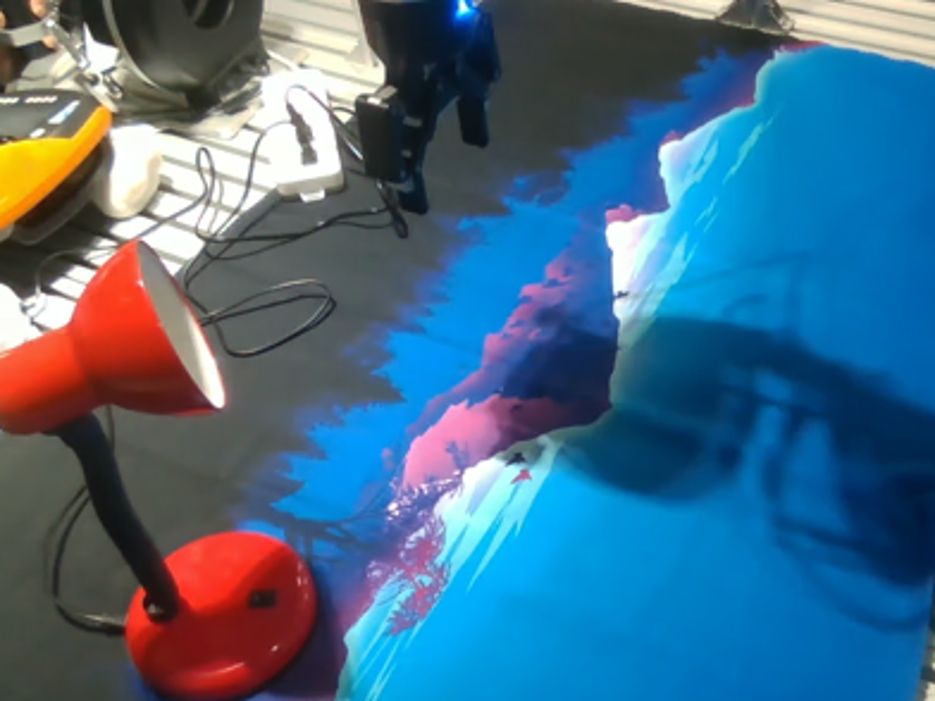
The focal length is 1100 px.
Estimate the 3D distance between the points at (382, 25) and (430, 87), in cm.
5.7
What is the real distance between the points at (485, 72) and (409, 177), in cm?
11.6
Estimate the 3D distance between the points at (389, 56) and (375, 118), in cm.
4.2
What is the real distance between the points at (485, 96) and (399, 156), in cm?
11.5
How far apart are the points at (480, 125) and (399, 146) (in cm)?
11.7
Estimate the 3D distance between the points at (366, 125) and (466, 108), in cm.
12.5
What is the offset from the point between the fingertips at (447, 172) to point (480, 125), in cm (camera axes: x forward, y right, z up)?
0.8, 2.5, 3.8
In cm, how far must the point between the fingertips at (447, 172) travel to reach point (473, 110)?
5.2
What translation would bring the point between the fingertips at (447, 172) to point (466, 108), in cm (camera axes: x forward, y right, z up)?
0.3, 1.4, 5.0
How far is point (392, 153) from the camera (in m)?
0.739
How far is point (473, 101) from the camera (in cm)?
83.1
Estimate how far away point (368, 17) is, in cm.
71.5
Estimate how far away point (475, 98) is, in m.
0.829
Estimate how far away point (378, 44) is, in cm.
72.4
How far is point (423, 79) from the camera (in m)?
0.747
